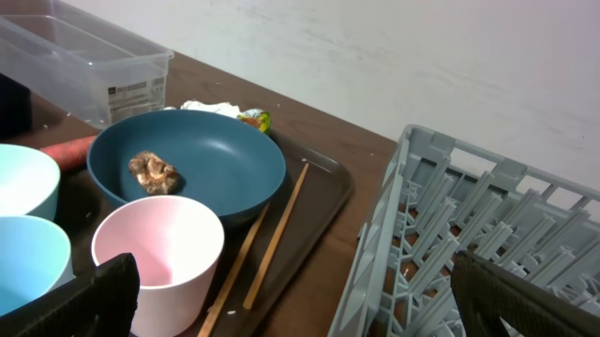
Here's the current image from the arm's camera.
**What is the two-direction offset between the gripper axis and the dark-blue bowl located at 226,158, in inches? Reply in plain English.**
The in-plane displacement from the gripper axis to the dark-blue bowl located at 226,158 amounts to 3.8 inches to the left and 3.5 inches down.

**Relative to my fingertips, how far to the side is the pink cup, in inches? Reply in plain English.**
About 3.9 inches to the left, I think.

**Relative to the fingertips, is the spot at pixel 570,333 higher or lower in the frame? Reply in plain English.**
In the frame, the spot at pixel 570,333 appears lower than the fingertips.

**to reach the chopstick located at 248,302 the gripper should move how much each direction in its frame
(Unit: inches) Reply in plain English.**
The fingertips need to go 1.6 inches to the left, 5.5 inches down and 4.4 inches forward.

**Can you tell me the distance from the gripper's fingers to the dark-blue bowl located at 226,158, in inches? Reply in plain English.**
It measures 13.0 inches.

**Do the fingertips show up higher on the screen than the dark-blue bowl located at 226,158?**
No.

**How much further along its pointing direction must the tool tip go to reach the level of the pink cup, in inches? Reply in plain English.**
About 4.6 inches along the axis.

